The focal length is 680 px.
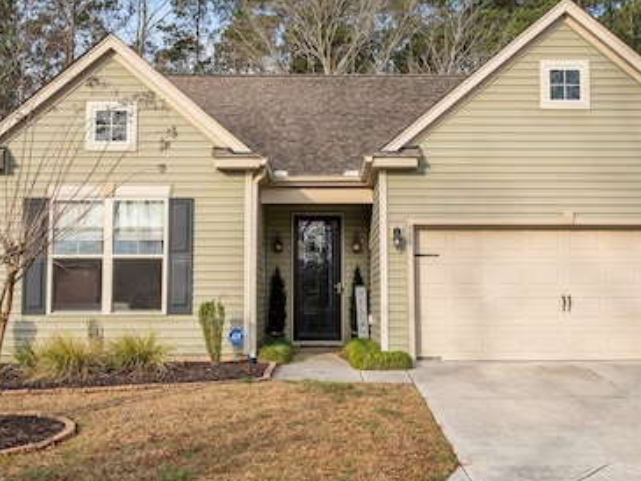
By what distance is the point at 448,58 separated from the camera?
84.2 feet

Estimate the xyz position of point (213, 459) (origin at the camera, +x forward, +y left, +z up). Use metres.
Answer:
(5.31, 0.82, -1.68)

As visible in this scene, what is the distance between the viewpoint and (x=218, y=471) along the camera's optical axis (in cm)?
503

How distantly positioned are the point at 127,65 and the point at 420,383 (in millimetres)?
6592

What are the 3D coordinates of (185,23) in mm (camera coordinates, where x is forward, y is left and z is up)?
(27841, 5518, 8890)

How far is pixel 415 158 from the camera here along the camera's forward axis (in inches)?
399

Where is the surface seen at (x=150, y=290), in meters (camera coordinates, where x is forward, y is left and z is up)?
(10.52, 2.59, -0.76)

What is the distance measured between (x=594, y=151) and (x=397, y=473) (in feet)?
23.4

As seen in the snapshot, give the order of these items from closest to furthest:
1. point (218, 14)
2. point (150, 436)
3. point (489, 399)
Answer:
1. point (150, 436)
2. point (489, 399)
3. point (218, 14)

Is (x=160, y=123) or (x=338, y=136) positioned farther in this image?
(x=338, y=136)

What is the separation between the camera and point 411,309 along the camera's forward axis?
1011 centimetres

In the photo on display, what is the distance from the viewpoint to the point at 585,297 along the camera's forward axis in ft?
33.4

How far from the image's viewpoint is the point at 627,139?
33.8 feet

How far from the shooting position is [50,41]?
67.0ft

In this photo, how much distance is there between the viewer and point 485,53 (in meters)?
25.1

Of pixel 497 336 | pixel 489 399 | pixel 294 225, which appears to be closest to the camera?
pixel 489 399

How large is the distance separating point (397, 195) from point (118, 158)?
4.36 m

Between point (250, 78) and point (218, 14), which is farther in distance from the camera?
point (218, 14)

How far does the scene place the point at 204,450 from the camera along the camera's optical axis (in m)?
5.54

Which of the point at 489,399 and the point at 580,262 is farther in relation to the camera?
the point at 580,262

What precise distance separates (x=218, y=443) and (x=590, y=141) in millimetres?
7544

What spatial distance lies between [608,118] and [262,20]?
1863cm

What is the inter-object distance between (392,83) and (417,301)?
6.70 m
